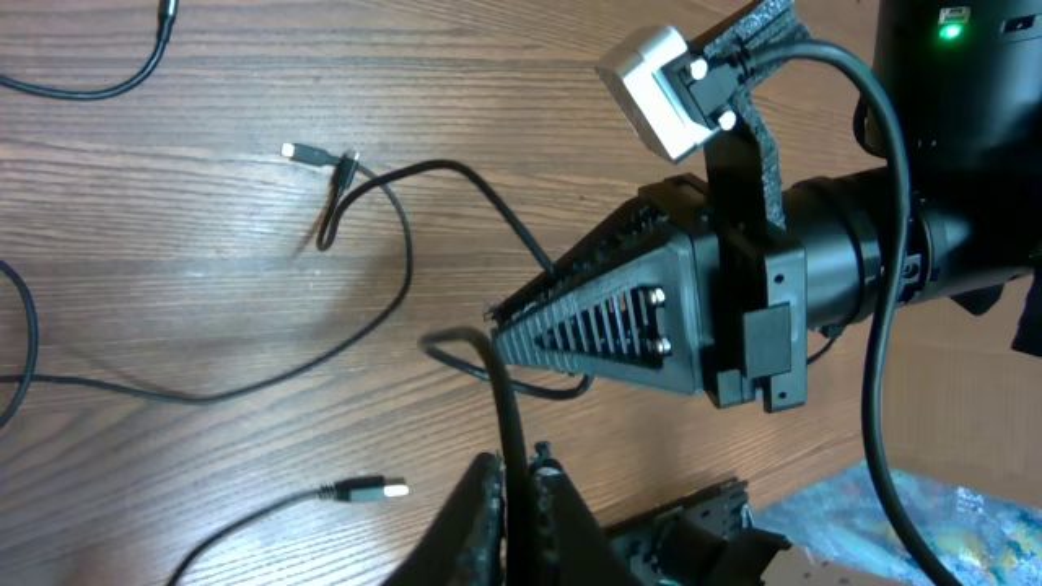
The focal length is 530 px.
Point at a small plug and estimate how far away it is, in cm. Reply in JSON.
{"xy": [367, 489], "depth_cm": 42.3}
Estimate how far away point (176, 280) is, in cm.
34.8
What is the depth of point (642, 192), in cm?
22.5
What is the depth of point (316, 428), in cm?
40.1
